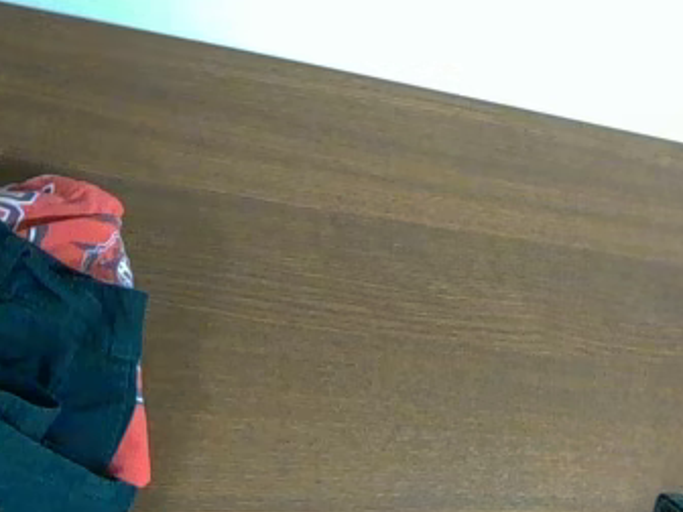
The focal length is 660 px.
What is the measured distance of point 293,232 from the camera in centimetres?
53.7

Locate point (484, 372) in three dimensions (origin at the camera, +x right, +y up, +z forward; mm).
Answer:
(116, -95, 533)

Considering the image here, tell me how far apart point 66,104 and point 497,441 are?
0.43 metres

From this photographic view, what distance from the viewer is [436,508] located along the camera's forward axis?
1.556 feet

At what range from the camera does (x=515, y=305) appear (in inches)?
22.34

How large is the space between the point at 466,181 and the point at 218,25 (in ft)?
0.84

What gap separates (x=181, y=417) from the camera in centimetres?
45.1

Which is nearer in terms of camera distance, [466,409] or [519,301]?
[466,409]

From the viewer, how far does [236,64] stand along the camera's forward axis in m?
0.59

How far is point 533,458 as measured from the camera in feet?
1.68

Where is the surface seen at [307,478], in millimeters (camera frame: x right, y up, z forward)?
(-24, -158, 458)

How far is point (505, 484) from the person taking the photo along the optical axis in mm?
497

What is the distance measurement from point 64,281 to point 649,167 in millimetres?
579

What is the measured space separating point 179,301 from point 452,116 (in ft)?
1.04

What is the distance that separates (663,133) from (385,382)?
16.81 inches

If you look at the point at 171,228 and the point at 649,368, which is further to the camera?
the point at 649,368

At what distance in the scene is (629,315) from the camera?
598 millimetres

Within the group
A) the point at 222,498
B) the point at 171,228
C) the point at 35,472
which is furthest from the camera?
the point at 171,228

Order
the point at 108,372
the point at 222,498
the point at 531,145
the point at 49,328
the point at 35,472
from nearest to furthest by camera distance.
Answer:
the point at 35,472, the point at 49,328, the point at 108,372, the point at 222,498, the point at 531,145

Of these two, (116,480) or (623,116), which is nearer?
(116,480)

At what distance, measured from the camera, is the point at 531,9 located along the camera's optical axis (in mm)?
557

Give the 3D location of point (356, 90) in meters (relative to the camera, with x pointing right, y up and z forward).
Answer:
(0.014, 0.151, 0.616)

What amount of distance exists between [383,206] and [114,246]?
233mm
